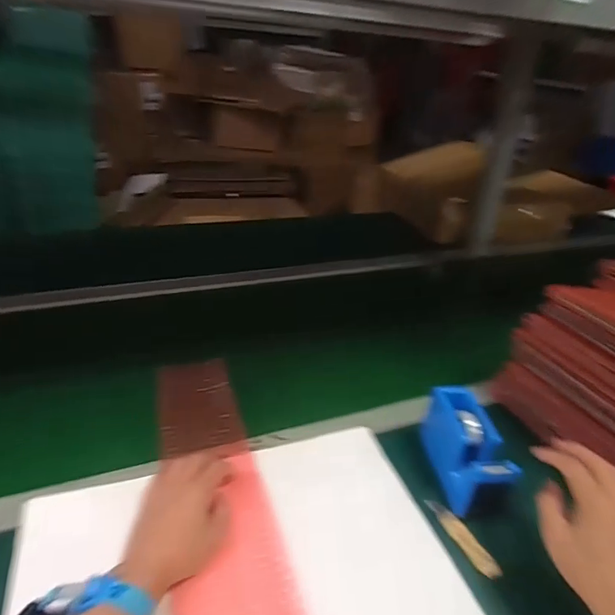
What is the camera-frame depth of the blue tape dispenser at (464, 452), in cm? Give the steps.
Edge pixels: (435, 387), (497, 492)
Real size across the view ≈ 13.8 cm
Size in the image = √((497 - 435)² + (492 - 387)²) = 122 px
Focal length ≈ 450 px
Distance = focal length × real size / size in the image = 450 × 13.8 / 122 = 50.9 cm
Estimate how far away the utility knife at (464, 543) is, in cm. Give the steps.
Edge pixels: (430, 500), (497, 578)
Real size across the view ≈ 10.5 cm
Size in the image = √((497 - 430)² + (578 - 500)²) = 103 px
Distance = focal length × real size / size in the image = 450 × 10.5 / 103 = 45.9 cm
